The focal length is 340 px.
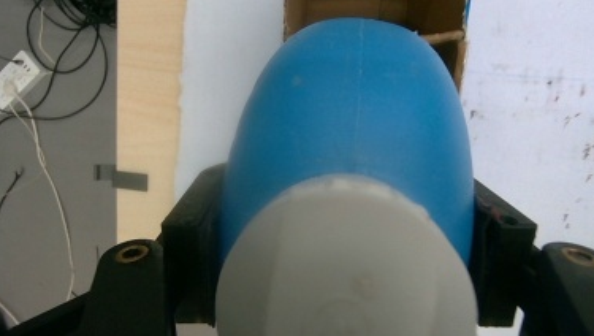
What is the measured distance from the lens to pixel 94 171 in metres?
1.025

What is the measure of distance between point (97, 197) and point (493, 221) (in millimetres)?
1165

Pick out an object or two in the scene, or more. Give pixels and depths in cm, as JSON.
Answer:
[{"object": "white cap", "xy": [347, 274], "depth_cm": 5.5}, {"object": "bottle", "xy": [355, 148], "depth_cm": 6.8}]

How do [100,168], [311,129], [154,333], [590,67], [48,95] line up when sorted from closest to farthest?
[154,333] → [311,129] → [590,67] → [100,168] → [48,95]

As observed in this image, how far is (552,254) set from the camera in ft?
0.218

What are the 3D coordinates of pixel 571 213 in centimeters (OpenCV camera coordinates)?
(28.0, 4.6, 35.2)

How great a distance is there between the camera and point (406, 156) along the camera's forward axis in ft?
0.228

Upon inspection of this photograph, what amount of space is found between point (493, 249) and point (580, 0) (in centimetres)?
37.8

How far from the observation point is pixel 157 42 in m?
0.368

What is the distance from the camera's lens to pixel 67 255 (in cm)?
107.3

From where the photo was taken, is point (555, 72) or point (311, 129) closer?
point (311, 129)

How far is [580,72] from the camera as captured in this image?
1.086 feet

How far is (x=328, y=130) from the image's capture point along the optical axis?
0.070 metres

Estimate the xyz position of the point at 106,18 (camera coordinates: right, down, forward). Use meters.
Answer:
(-0.526, -0.415, 0.930)

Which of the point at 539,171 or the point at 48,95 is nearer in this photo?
the point at 539,171

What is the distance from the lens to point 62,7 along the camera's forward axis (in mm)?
935

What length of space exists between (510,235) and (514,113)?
328 mm

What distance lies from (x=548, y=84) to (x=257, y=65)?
29.0 centimetres
